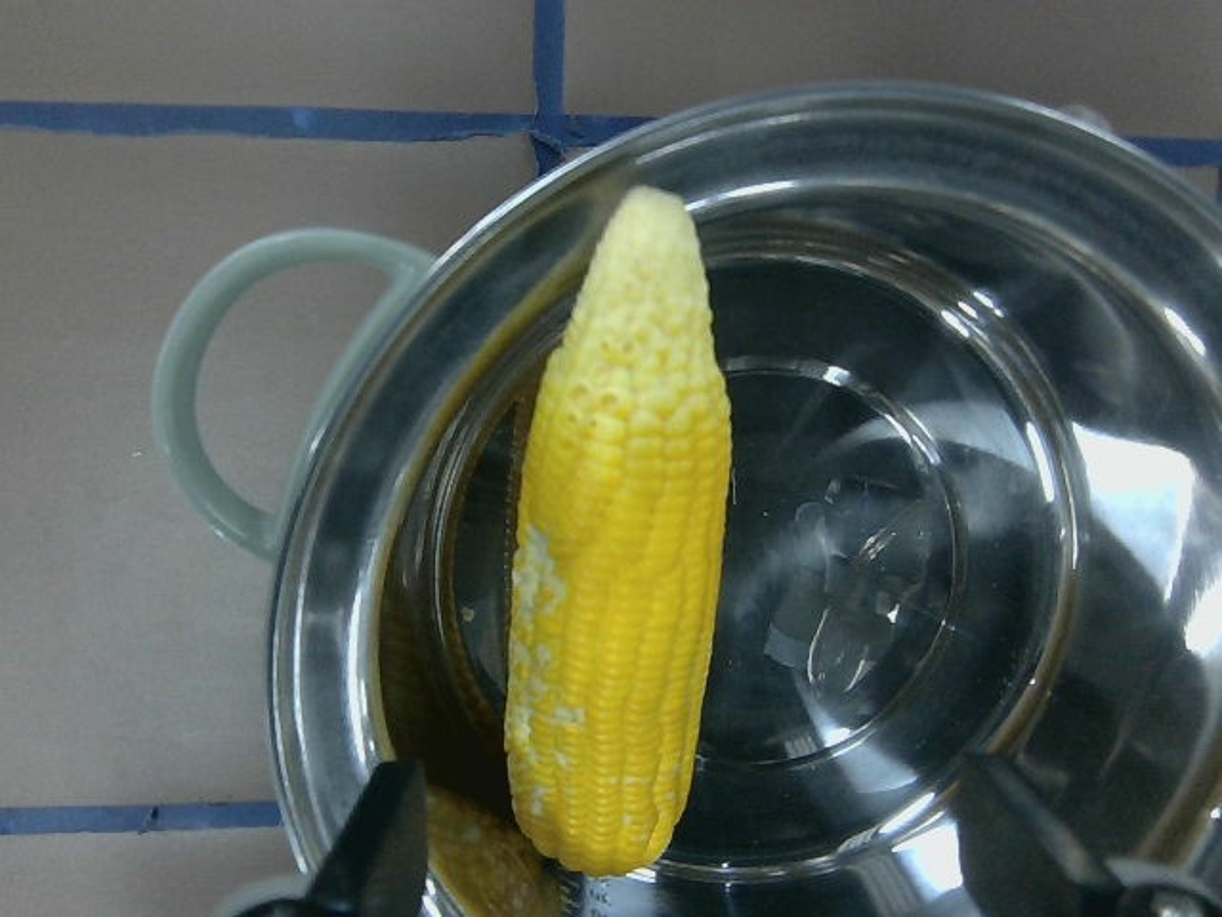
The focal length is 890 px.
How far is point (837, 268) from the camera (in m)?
0.248
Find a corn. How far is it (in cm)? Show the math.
Pixel: (625, 467)
Endpoints: (518, 522), (722, 540)
Span in pixels = √((722 − 518)² + (540 − 522)²) = 205 px
Actual span ≈ 4.4 cm
Depth = focal length × actual span ÷ span in pixels = 890 × 4.4 ÷ 205 = 19.1 cm
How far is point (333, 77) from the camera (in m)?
0.282
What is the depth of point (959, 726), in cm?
28.2
